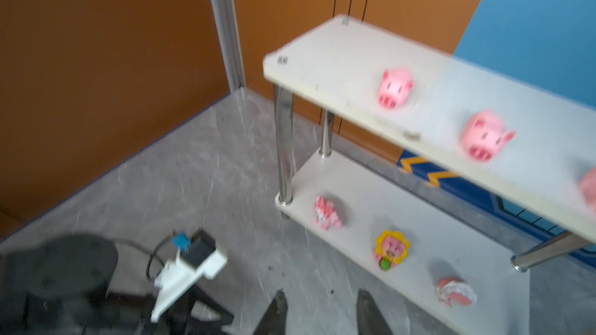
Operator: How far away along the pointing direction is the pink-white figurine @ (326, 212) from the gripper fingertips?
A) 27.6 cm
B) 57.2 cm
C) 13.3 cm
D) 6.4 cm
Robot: A
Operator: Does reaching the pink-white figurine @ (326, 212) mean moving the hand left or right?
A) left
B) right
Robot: B
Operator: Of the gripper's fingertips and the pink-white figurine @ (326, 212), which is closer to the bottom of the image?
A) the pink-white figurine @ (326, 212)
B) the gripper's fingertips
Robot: B
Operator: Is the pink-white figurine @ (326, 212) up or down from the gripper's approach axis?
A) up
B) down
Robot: B
